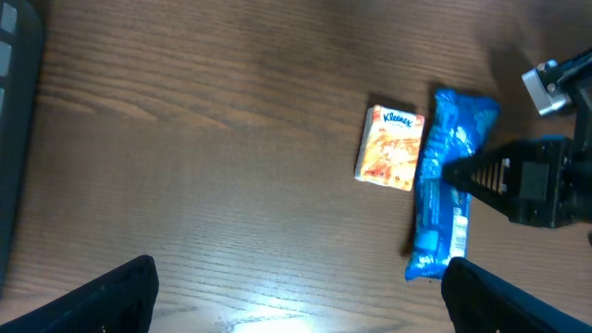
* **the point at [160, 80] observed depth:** 0.297 m
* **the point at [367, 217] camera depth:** 0.310 m
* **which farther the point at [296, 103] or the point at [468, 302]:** the point at [296, 103]
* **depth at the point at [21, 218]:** 0.285 m
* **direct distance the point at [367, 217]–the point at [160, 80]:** 0.250 m
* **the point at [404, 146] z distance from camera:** 0.283 m
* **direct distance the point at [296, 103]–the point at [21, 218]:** 0.288 m
